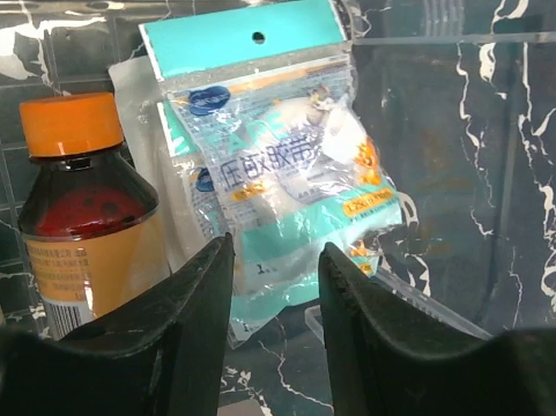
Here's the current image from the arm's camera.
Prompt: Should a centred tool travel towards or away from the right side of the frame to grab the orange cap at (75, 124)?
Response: away from

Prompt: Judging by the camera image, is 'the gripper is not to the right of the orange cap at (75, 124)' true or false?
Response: false

